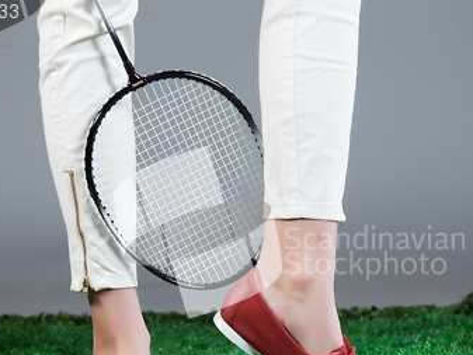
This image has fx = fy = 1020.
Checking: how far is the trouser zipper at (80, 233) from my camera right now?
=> I'd estimate 1.197 m.
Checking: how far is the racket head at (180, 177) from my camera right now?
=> I'd estimate 1.244 m.
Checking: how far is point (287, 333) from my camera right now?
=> I'd estimate 1.167 m.
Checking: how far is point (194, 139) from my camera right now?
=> I'd estimate 1.267 m.
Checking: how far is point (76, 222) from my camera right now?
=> I'd estimate 1.197 m.
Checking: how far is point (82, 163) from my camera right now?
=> I'd estimate 1.194 m.
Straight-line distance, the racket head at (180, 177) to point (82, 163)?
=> About 0.121 m.
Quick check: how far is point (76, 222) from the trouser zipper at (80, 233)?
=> approx 0.014 m
